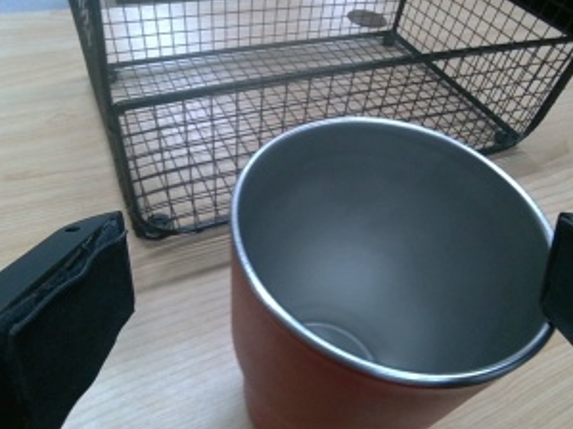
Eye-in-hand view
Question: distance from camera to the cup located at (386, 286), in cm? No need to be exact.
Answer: 17 cm

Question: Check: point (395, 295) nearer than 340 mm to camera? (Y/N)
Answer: Y

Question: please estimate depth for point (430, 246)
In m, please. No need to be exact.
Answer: 0.15 m

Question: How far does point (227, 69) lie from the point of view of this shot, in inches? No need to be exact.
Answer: 15 in

